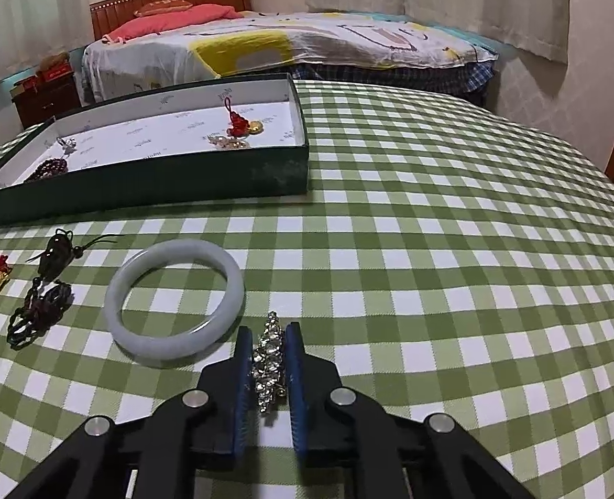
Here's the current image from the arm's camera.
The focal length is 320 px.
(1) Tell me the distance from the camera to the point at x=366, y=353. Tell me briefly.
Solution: Roughly 12.6 cm from the viewpoint.
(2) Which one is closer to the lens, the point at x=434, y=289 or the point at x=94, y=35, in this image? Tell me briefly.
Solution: The point at x=434, y=289, I think.
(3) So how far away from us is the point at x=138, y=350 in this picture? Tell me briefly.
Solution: Close to 11.5 cm.
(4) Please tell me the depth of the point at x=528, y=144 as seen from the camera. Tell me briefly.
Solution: Close to 32.1 cm.
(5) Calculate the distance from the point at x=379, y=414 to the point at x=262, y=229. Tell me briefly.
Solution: Approximately 13.0 cm.
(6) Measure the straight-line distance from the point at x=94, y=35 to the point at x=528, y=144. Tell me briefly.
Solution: ~258.2 cm
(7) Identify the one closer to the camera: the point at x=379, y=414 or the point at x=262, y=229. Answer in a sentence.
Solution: It's the point at x=379, y=414.
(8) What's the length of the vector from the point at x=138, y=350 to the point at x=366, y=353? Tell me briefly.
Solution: approx 9.5 cm
